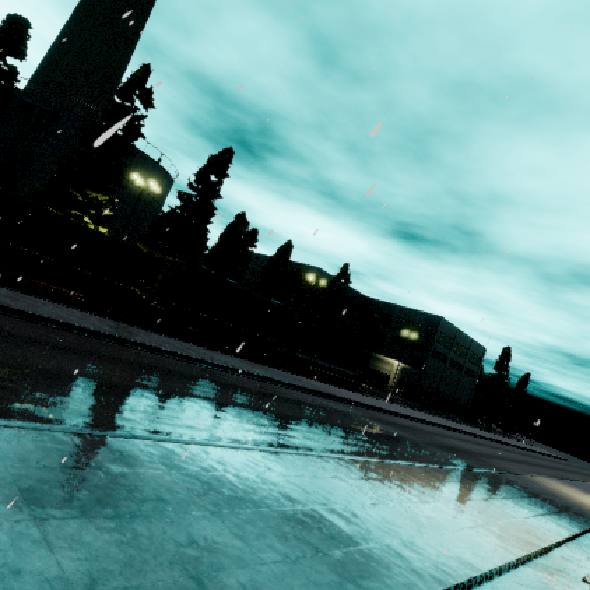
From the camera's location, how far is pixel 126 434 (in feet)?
28.6

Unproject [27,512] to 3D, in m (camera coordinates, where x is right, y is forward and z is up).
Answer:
(-2.91, 5.22, -2.35)

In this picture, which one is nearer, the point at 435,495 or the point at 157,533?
the point at 157,533

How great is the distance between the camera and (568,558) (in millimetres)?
13252

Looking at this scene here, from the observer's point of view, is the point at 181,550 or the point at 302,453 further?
the point at 302,453

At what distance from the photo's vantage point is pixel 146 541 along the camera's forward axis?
5.54 m

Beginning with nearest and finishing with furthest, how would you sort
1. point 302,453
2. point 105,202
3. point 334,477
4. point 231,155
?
point 334,477
point 302,453
point 105,202
point 231,155

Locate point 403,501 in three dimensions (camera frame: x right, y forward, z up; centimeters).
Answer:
(279, 1173, -519)

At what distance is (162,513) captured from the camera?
6.34 metres

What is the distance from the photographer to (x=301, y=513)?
824 centimetres

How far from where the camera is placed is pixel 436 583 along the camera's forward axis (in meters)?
7.53

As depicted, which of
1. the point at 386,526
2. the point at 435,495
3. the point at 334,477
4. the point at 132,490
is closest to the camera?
the point at 132,490

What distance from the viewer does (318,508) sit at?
348 inches

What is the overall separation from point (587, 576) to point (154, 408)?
12.0 metres

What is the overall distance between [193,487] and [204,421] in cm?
554

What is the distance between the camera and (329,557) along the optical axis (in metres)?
6.98

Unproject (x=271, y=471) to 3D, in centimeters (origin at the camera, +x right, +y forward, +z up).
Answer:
(-46, 994, -374)

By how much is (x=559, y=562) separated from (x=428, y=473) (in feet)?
16.3

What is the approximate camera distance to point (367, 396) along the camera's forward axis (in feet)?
155

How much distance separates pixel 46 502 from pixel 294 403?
18.3 meters

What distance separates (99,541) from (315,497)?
16.8 ft

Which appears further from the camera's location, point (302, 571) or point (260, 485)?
point (260, 485)

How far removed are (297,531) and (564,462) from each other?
296 feet
